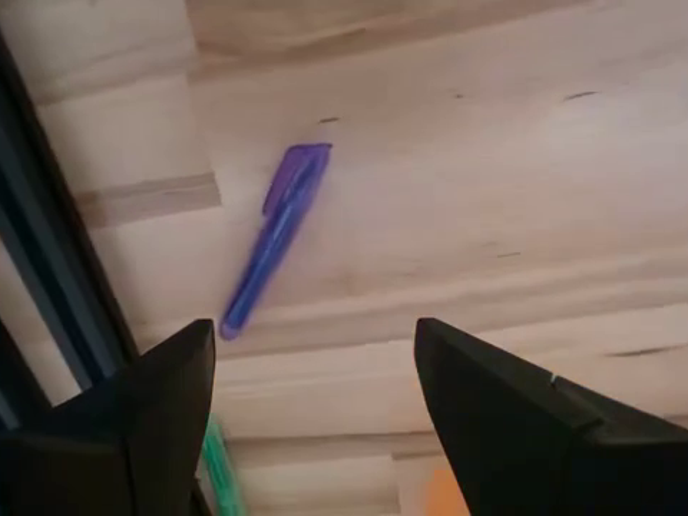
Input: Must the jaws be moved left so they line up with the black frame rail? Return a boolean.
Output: true
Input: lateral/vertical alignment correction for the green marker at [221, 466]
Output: 3.7 cm left; 11.3 cm down
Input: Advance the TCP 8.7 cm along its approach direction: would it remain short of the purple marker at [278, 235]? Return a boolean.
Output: false
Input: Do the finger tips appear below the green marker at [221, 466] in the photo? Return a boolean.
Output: false
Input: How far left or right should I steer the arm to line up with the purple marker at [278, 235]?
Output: 1.0 cm left
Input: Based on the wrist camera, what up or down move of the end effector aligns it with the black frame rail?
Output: 1.7 cm up
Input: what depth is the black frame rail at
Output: 15.4 cm
